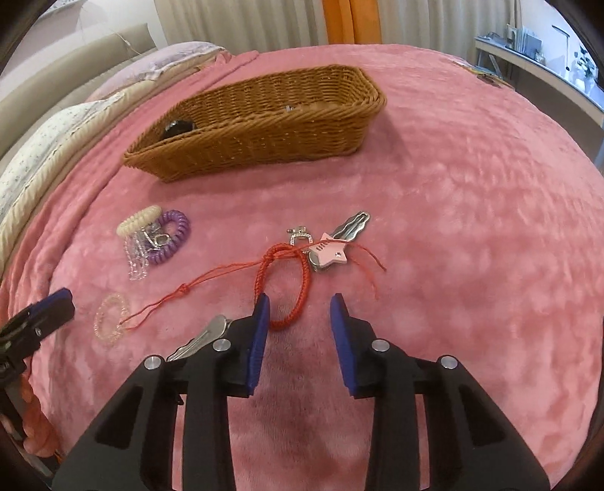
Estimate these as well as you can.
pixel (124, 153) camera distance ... 0.196 m
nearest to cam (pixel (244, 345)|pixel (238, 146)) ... pixel (244, 345)
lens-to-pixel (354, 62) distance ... 0.507 m
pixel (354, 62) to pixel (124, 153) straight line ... 0.636 m
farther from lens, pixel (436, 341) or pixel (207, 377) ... pixel (436, 341)
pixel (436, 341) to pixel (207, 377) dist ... 0.110 m
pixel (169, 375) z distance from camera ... 0.063 m
